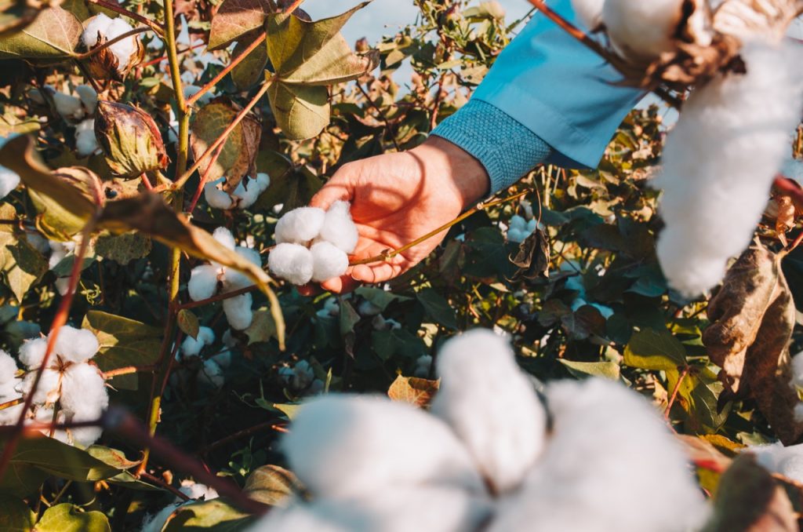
- the blue knit cuff @ (494, 141) depth: 76.7 cm
- est. length of the blue knit cuff @ (494, 141): 7.9 cm
